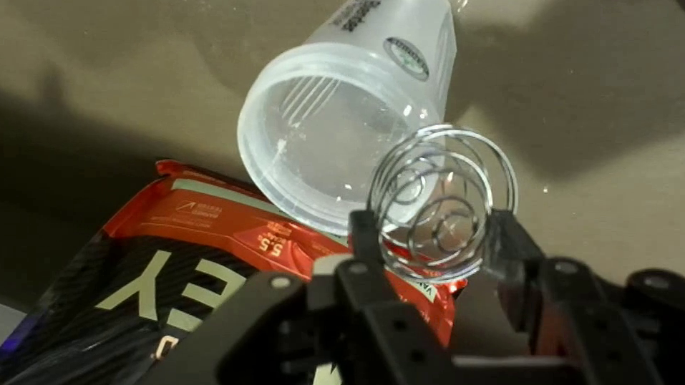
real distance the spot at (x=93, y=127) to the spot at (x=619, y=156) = 16.7 inches
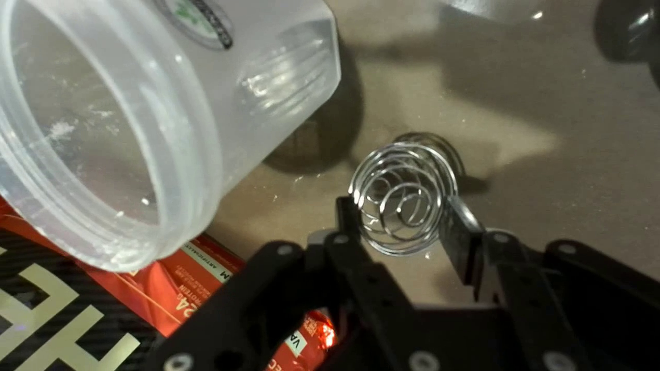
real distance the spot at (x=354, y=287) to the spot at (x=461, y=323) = 1.1 inches
